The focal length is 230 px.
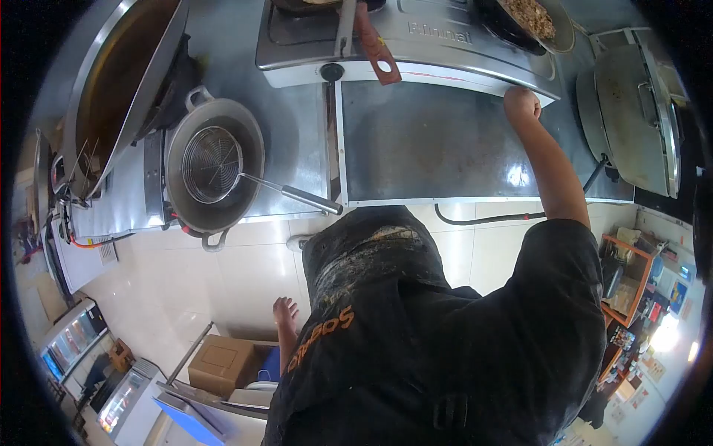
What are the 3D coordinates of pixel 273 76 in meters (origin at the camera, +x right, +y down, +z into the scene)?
(-0.172, -0.289, 0.347)

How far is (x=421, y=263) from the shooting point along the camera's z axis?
0.368 m

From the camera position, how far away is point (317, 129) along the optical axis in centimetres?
44.0

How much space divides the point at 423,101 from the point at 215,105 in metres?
0.452

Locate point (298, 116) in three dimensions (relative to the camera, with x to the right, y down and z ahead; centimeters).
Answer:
(-13.8, -23.3, 43.4)

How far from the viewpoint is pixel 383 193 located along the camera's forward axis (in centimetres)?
48.9

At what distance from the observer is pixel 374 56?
0.244m

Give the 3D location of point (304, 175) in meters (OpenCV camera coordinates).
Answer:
(-0.122, -0.105, 0.460)

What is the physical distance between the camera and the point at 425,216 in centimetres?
149.3

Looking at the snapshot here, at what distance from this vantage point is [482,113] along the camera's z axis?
0.444 m

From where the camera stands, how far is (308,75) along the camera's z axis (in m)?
0.359

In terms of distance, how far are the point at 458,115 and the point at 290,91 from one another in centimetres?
38.0

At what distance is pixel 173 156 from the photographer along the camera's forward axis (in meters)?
0.385

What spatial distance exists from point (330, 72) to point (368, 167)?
0.700ft

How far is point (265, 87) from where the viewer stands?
426mm
